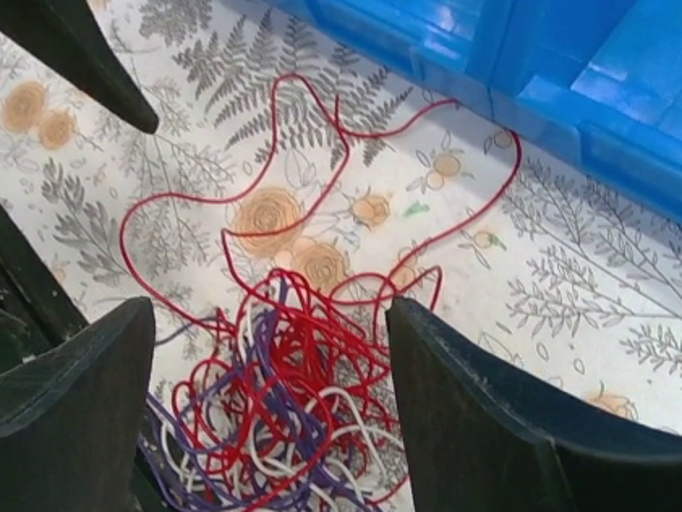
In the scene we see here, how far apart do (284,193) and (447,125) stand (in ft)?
0.304

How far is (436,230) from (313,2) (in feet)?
0.424

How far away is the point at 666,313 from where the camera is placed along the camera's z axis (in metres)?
0.280

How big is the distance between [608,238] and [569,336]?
0.047 metres

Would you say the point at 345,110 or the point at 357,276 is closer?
the point at 357,276

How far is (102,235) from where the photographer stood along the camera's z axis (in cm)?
37.1

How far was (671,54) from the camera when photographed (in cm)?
30.7

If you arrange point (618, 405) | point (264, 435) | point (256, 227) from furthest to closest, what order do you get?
point (256, 227) → point (264, 435) → point (618, 405)

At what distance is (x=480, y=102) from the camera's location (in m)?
0.290

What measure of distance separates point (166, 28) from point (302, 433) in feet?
0.893

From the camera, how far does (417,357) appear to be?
12.4 centimetres

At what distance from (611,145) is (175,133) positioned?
0.240 meters

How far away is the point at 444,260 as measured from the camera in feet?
1.022

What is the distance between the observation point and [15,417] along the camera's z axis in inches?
2.98

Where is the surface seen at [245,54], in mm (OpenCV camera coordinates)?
(-58, -123, 379)

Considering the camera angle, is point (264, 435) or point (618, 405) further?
point (264, 435)

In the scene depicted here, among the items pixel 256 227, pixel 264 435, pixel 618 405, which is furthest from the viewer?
pixel 256 227

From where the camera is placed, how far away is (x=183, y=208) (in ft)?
1.184

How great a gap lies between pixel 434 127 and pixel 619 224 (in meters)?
0.099

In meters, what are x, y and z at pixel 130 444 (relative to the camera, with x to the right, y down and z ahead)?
(-0.042, 0.038, 0.126)

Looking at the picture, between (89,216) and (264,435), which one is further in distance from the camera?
(89,216)

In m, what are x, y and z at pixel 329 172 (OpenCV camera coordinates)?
(-0.007, -0.045, 0.341)

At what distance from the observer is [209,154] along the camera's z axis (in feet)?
1.200
